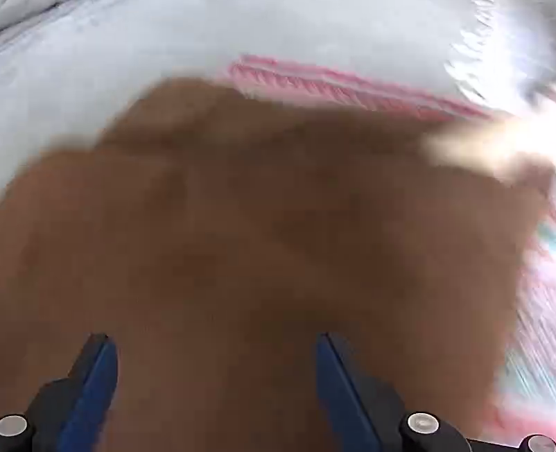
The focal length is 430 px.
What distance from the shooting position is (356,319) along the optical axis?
0.189 meters

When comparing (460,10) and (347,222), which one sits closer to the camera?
(347,222)

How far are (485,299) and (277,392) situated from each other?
111 millimetres

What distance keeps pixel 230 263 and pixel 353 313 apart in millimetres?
63

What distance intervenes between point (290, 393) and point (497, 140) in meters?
0.195

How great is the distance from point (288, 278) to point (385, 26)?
47.9 cm

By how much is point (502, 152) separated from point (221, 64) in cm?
32.0

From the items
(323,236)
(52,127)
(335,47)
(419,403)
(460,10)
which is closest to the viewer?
(419,403)

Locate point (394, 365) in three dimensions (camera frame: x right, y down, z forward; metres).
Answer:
(0.052, 0.060, 0.175)

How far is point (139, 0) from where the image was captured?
579 mm

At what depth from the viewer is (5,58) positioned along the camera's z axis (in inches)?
18.06

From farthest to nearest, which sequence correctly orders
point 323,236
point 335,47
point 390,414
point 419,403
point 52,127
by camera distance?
point 335,47
point 52,127
point 323,236
point 419,403
point 390,414

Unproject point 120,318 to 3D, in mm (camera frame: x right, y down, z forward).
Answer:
(-71, 43, 185)

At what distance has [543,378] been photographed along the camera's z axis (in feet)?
0.766

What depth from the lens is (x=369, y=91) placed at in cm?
42.7

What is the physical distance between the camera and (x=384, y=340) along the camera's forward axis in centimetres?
18.3

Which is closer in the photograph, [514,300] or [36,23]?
[514,300]

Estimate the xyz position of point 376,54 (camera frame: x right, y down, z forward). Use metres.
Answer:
(0.124, -0.207, 0.485)

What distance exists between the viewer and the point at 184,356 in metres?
0.177

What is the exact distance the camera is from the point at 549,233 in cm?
31.1

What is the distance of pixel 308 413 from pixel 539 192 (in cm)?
18.8

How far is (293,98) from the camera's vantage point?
0.413 metres

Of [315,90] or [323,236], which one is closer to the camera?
[323,236]
